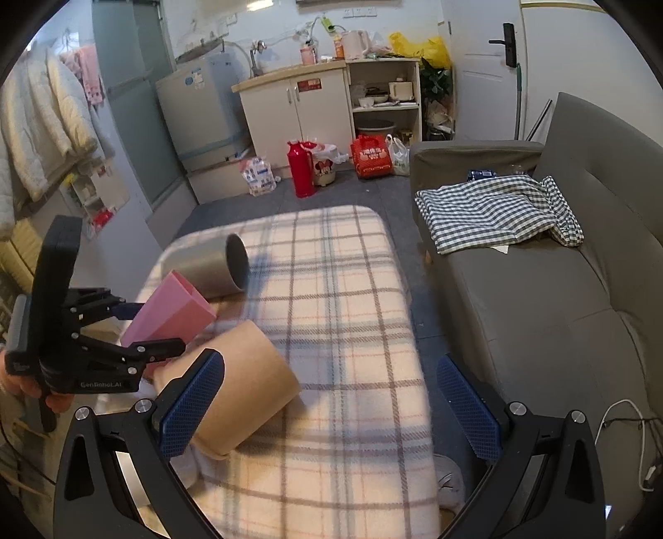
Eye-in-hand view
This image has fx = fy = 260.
Estimate the distance between the camera and point (465, 350). A rough figure will do. 0.51 m
Estimate the distance between the camera and point (186, 227). A rough figure will do. 1.59 m
Estimate the distance between the camera and point (159, 295). A rough figure will do. 0.19 m
Estimate the distance between the camera and point (471, 149). A rough figure will do. 0.71 m
Estimate the distance between the camera and point (248, 486). A rough figure will do. 0.15 m
Estimate the distance between the camera and point (244, 74). A rough figure will do. 1.43 m
Give the 3D distance separating point (186, 227) and point (471, 149). A rough figure will do. 1.76 m
What's the z-distance of point (181, 216) from the camera? A rough figure will do. 1.62 m
